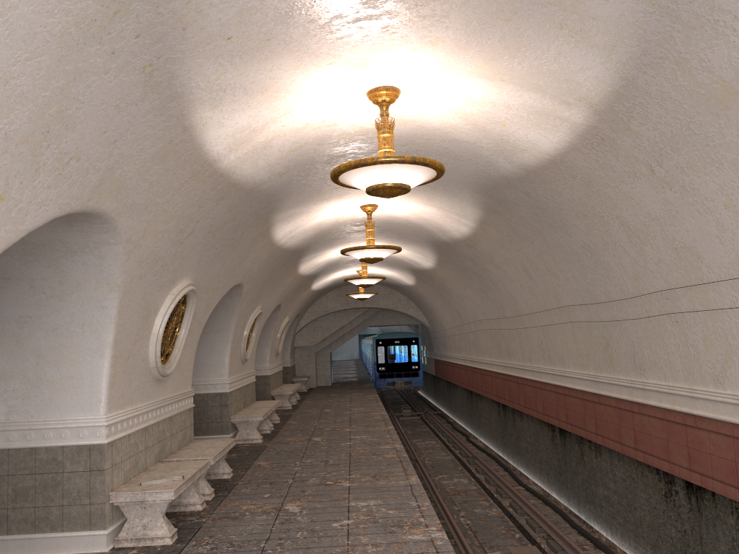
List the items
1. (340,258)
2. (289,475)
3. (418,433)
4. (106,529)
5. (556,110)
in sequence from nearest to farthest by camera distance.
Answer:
1. (556,110)
2. (106,529)
3. (289,475)
4. (340,258)
5. (418,433)

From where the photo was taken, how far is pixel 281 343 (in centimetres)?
2010

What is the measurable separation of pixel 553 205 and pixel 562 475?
528 centimetres

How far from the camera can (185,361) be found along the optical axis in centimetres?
880

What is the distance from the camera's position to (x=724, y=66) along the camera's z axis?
378cm

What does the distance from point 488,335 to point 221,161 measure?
10.1 m

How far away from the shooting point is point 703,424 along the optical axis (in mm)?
5986

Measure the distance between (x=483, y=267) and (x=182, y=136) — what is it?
7.99 metres

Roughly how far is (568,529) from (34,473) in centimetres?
706

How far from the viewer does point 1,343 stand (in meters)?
5.96

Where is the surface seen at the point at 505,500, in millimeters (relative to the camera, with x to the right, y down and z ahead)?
(2325, 3830, 10938)

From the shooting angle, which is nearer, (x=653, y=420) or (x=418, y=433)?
(x=653, y=420)

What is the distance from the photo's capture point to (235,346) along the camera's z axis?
1249 cm

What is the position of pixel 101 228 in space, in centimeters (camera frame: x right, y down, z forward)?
(-215, -39, 512)

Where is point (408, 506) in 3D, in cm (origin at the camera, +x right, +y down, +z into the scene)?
(43, 250, 695)

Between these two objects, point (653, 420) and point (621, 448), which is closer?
point (653, 420)

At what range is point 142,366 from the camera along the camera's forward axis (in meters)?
7.00

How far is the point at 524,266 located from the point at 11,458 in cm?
719

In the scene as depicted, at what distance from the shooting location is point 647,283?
6.51m

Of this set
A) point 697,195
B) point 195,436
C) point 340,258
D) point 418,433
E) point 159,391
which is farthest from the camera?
point 418,433

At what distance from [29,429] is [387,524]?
351cm

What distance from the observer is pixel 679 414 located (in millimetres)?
6413

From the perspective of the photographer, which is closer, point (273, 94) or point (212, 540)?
point (273, 94)
